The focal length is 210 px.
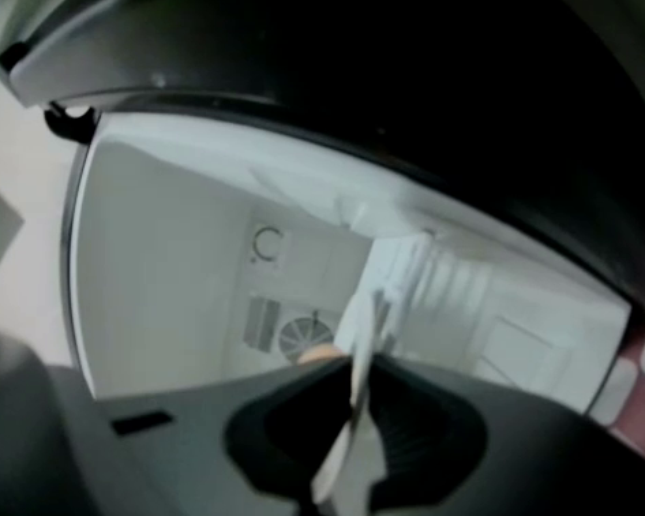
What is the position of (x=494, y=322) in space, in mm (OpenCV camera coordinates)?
(241, 95, 222)

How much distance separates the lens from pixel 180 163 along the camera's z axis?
11.2cm

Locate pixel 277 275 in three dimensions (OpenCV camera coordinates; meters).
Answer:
(-0.063, 0.024, 0.286)

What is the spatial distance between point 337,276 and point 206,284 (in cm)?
16.6

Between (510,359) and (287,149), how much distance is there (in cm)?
31.0

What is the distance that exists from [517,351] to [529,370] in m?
0.031

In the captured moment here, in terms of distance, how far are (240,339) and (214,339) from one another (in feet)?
0.131

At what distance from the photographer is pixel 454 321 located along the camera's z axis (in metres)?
0.267

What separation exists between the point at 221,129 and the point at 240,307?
0.272m

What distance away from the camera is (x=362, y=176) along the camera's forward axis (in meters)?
0.065

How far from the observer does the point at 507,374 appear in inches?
6.60

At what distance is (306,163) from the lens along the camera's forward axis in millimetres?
69

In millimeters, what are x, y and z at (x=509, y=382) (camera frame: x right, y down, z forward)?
(219, 155, 161)

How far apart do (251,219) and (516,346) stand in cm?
38.3

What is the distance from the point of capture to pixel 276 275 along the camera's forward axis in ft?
0.939

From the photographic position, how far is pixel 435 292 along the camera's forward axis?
0.269m

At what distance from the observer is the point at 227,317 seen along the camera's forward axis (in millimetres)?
300

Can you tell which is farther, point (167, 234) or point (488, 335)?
point (488, 335)

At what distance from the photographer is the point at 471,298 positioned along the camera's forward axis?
26.1cm

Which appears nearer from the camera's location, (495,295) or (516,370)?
(516,370)

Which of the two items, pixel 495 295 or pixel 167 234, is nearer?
pixel 167 234
